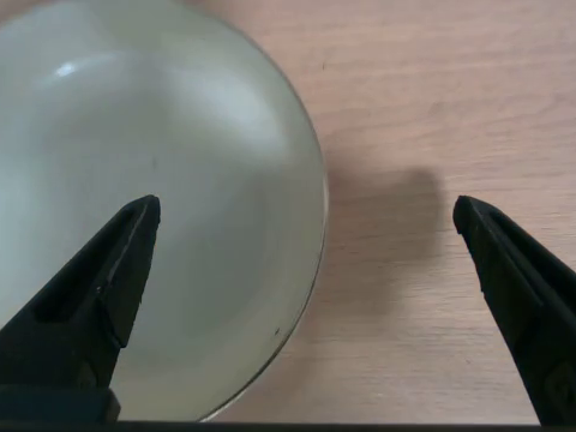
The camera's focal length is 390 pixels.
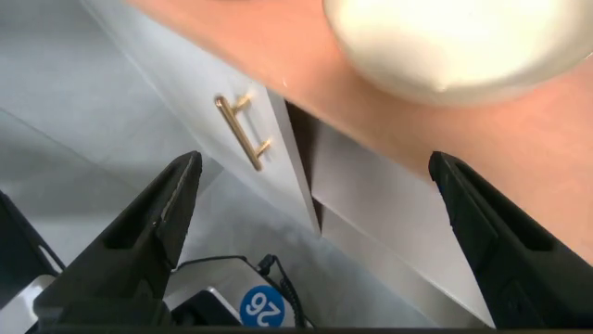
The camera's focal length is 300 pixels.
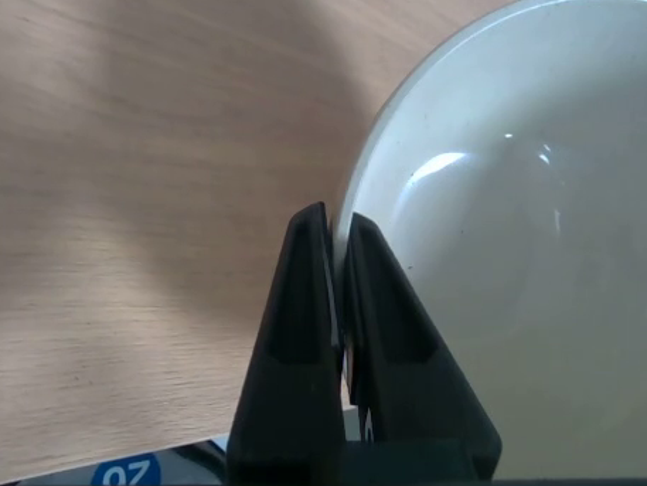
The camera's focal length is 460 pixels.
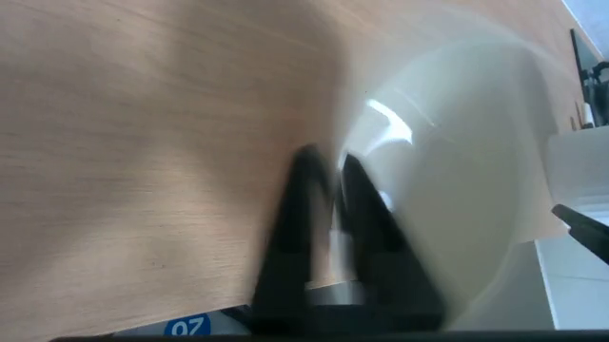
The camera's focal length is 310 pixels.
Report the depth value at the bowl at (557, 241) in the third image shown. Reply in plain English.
The bowl at (557, 241) in the third image shown is at a depth of 16.8 cm.
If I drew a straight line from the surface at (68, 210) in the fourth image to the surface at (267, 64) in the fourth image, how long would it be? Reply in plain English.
As the crow flies, the surface at (68, 210) in the fourth image to the surface at (267, 64) in the fourth image is 11.0 cm.
